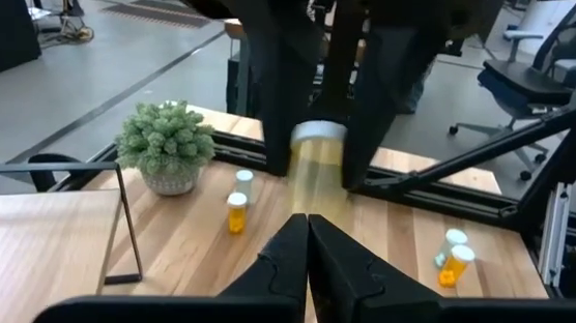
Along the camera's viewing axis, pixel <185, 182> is 530 millimetres out.
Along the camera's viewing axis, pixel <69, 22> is 3422 millimetres out.
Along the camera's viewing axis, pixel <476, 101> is 3213 millimetres out.
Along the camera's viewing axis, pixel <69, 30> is 3303 millimetres out.
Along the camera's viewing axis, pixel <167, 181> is 511 millimetres out.
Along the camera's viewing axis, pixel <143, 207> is 519 millimetres out.
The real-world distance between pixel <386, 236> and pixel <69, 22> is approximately 4065 millimetres.
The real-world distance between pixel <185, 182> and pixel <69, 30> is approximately 3672 millimetres.
